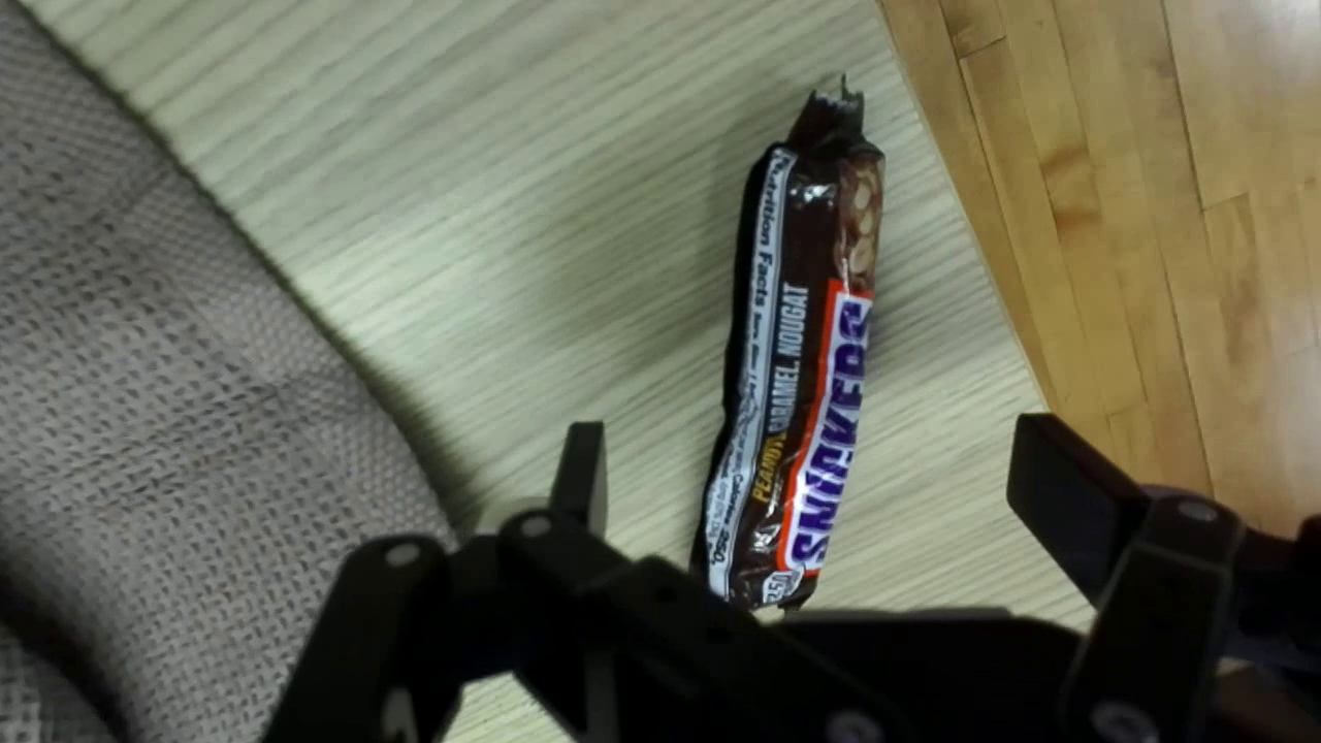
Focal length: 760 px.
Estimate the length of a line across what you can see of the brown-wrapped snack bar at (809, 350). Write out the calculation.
Physical size ≈ 3.2 cm
Endpoints: (729, 339), (864, 358)
Apparent size = √((864 − 729)² + (358 − 339)²) = 136 px
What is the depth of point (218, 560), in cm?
19.8
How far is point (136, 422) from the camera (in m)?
0.186
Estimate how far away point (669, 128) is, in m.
0.177
